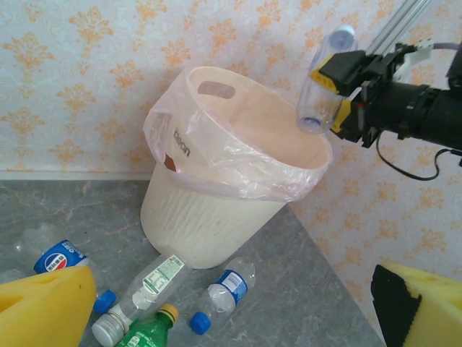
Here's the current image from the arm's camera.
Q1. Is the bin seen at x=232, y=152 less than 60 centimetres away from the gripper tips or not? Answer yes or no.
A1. Yes

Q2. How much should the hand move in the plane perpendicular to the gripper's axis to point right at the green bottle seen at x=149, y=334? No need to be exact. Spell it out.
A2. Eleven centimetres to the left, then twenty-eight centimetres down

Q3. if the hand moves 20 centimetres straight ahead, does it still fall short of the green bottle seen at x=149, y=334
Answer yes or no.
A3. No

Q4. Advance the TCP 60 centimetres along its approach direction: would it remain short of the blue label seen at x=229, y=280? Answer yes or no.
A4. No

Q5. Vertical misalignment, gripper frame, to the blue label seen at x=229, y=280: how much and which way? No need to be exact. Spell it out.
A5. Thirty-one centimetres down

